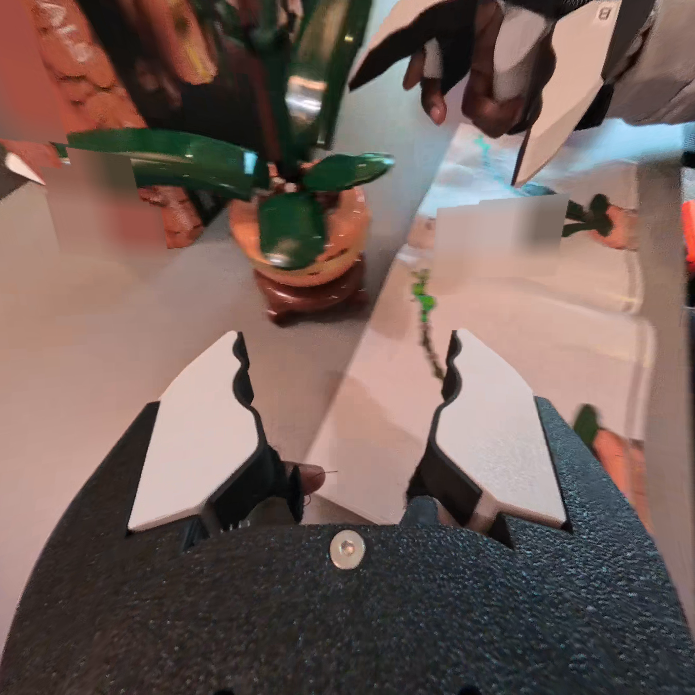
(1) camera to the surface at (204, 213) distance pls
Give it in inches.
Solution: 9.6
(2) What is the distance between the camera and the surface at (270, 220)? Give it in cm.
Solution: 13.6
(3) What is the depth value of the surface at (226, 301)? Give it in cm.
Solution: 21.8
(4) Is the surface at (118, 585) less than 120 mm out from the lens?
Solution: yes
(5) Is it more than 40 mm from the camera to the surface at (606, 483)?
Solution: yes
